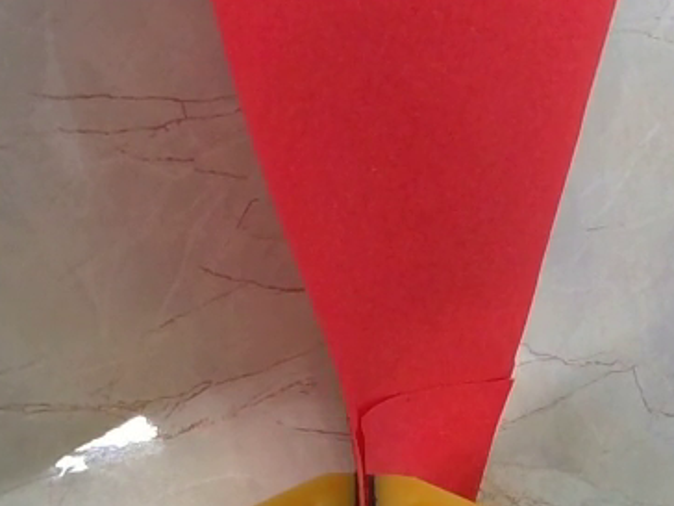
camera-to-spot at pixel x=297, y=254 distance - 11.3 cm
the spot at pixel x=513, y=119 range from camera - 11.9 cm
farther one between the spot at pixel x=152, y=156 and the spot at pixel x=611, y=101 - the spot at pixel x=611, y=101
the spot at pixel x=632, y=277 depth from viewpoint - 15.5 cm
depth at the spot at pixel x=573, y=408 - 15.6 cm
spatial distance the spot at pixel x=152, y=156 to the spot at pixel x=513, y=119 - 5.8 cm
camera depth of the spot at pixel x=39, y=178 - 9.4 cm
